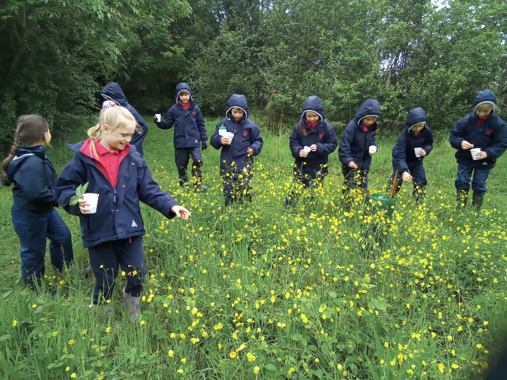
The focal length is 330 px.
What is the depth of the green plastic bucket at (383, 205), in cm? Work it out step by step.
Edge pixels: (366, 196), (393, 213)
Real size: about 35.7 cm
Size in the image = sqrt((393 - 366)^2 + (213 - 196)^2) = 32 px
Depth = focal length * real size / size in the image = 330 * 35.7 / 32 = 368.2 cm
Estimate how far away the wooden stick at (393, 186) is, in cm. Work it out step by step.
Edge pixels: (397, 170), (391, 199)
Real size: about 35.1 cm
Size in the image = sqrt((397 - 391)^2 + (199 - 170)^2) = 30 px
Depth = focal length * real size / size in the image = 330 * 35.1 / 30 = 386.1 cm
